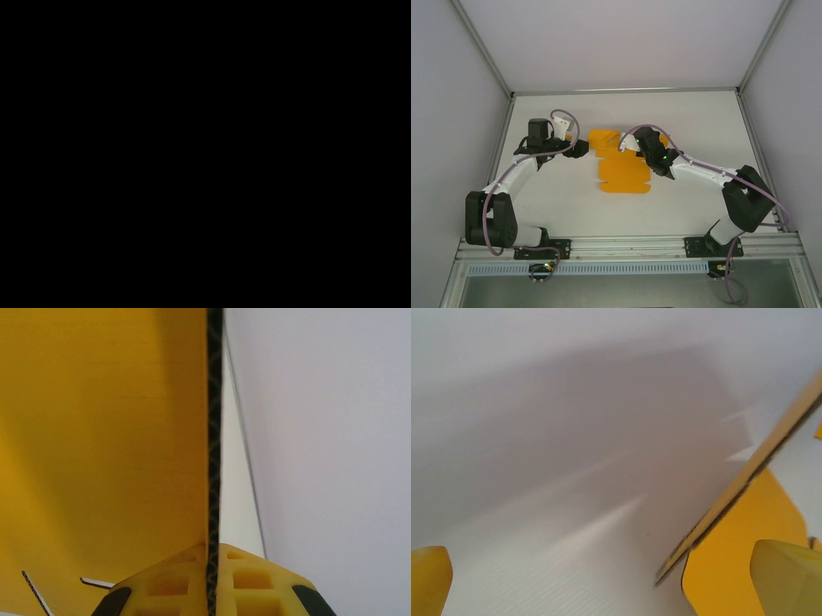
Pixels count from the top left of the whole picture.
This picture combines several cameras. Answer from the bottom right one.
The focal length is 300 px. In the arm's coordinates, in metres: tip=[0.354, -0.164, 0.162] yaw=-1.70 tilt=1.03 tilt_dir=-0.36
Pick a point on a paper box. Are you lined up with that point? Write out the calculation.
Paper box: at (730, 563)
Where the gripper would land if lowered vertically: (522, 594)
Error right in the image ≈ 0.179 m
Error up in the image ≈ 0.029 m
Image right, in the arm's axes = (cos(yaw), sin(yaw)) = (cos(-1.70), sin(-1.70)) = (-0.129, -0.992)
Image up, in the arm's axes = (-sin(yaw), cos(yaw)) = (0.992, -0.129)
Move = error right × image right + error up × image up = 0.179 × (-0.129, -0.992) + 0.029 × (0.992, -0.129) = (0.006, -0.181) m
Goal = tip + move = (0.354, -0.164) + (0.006, -0.181) = (0.360, -0.345) m
Length of the move = √(0.006² + (-0.181)²) = 0.181 m
Lined up (within 0.02 m)? 0.181 ≥ 0.02, so no
